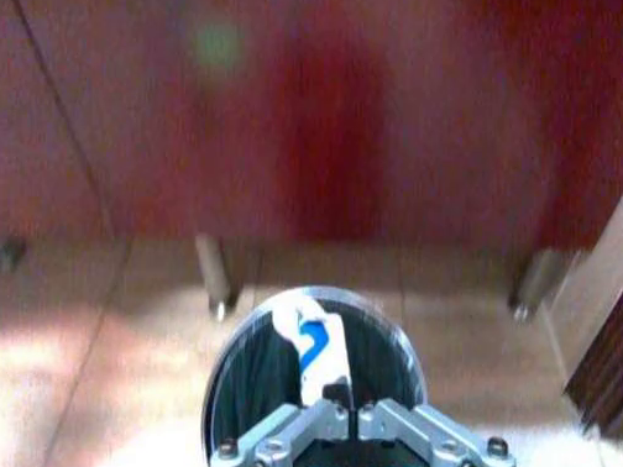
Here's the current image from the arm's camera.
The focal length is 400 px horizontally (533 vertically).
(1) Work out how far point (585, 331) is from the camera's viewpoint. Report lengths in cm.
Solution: about 65.4 cm
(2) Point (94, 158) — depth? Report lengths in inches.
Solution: about 23.3 in
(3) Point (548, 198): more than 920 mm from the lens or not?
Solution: no
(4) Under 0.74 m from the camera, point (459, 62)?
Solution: yes
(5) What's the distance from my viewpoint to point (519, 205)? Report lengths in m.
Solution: about 0.598 m
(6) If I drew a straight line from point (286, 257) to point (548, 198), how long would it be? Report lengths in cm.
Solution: about 52.4 cm
